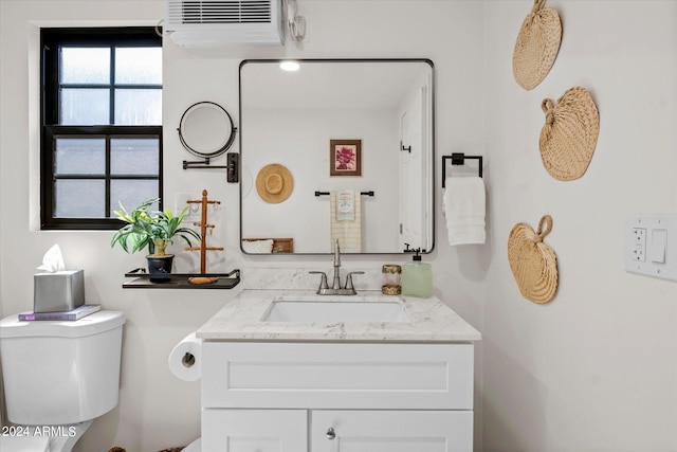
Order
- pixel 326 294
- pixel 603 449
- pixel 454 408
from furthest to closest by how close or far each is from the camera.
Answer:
pixel 326 294
pixel 454 408
pixel 603 449

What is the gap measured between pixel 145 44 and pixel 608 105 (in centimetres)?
192

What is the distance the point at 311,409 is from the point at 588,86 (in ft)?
3.79

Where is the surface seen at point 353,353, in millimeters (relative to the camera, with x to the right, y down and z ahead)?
(45, 373, 1258)

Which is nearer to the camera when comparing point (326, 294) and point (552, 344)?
point (552, 344)

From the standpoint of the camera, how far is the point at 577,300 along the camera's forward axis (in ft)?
3.76

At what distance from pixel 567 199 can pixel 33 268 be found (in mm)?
2132

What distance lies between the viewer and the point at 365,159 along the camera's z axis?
1840mm

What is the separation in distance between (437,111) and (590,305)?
1069 millimetres

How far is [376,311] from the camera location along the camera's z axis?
1.70m

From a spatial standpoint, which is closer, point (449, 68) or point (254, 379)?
point (254, 379)

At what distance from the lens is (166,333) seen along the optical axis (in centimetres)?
190

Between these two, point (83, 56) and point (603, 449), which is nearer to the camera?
point (603, 449)

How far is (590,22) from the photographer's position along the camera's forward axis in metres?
1.08

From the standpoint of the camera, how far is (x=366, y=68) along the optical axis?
6.09ft

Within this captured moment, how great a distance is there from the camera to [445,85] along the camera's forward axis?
186cm

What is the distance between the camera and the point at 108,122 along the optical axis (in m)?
2.02

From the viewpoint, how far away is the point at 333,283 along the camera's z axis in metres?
1.83

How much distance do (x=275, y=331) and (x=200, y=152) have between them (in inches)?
38.2

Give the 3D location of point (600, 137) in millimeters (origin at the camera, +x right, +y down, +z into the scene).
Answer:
(633, -215, 1033)

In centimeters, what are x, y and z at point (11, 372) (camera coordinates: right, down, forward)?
(-128, 57, 167)

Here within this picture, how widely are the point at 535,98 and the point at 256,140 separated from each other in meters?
1.10

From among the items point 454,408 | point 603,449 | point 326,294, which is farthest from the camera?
point 326,294
